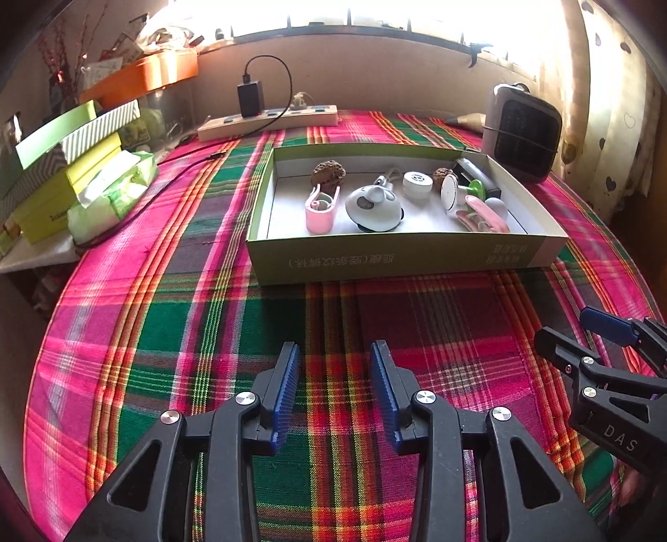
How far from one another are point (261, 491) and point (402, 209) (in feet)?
0.685

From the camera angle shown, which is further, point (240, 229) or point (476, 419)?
point (240, 229)

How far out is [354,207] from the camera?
180mm

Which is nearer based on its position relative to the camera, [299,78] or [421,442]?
[421,442]

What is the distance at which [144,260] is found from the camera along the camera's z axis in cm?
17.6

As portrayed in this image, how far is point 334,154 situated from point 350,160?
0.018 m

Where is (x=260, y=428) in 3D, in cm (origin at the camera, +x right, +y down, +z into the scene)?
(-2.2, 4.5, 6.8)

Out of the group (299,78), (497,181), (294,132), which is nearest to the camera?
(497,181)

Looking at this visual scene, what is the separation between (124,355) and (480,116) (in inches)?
26.30

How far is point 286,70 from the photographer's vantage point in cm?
43.5

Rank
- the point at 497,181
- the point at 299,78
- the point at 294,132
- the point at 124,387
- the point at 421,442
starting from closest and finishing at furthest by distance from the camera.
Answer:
1. the point at 421,442
2. the point at 124,387
3. the point at 497,181
4. the point at 294,132
5. the point at 299,78

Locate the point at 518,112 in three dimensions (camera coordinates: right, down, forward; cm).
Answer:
(23.9, -22.1, 20.9)

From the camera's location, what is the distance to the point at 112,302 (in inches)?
5.83

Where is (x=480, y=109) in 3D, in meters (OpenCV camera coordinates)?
(0.385, -0.455, 0.475)

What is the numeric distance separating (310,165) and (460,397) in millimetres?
234

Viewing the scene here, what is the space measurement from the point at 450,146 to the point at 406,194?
0.742ft

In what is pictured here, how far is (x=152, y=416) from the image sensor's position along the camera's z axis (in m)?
0.101

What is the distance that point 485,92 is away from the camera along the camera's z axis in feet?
1.425

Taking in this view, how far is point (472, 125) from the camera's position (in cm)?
40.7

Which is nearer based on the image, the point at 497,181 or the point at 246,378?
the point at 246,378

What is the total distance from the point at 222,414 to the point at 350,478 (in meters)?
0.065

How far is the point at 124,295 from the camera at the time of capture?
15.2cm

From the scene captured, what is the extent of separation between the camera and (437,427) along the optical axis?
0.205 feet
